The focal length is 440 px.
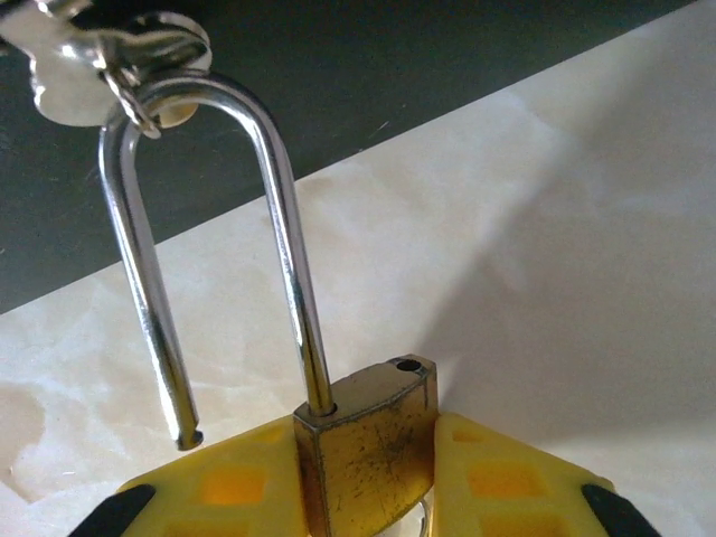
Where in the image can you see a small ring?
(133, 110)

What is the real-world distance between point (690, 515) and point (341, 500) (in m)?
0.071

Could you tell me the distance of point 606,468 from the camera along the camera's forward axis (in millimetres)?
91

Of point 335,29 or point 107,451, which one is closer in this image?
point 335,29

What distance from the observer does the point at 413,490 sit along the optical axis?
0.085 metres

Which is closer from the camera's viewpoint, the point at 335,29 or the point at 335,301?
the point at 335,29

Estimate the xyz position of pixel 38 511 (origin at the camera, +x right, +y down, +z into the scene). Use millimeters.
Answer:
(-83, 62, 114)

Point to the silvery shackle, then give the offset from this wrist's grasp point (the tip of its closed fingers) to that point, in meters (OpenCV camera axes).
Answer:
[285, 224], offset (-0.012, -0.043, -0.022)

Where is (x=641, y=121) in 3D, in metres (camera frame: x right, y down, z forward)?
(0.063, -0.034, 0.097)

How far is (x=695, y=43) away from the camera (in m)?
0.097

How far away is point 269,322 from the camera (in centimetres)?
10.8

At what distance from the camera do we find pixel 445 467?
6.9 centimetres

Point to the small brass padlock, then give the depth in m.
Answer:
(364, 431), 0.077 m

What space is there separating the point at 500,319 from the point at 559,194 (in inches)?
1.23

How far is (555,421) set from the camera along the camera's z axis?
9.4 centimetres

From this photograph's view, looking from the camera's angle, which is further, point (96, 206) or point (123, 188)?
point (96, 206)

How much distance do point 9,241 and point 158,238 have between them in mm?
31

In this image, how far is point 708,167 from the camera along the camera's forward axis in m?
0.094

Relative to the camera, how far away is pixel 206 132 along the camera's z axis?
8.4 centimetres

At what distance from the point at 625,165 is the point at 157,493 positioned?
11.0 centimetres
